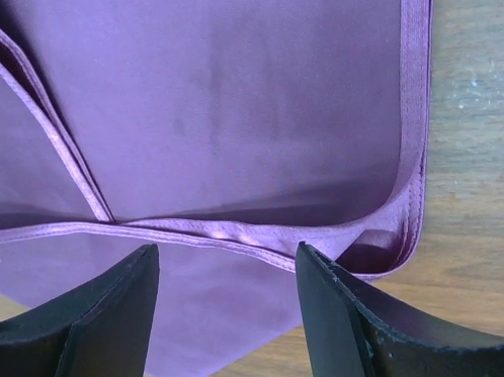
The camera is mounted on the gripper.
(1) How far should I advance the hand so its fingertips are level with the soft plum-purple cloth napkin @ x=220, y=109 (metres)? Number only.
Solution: 0.061
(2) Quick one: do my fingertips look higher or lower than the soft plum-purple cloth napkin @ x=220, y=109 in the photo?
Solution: lower
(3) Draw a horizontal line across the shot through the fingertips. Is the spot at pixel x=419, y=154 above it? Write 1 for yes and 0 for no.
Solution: 1
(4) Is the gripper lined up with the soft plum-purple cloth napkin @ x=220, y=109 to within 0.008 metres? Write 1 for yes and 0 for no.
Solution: 0
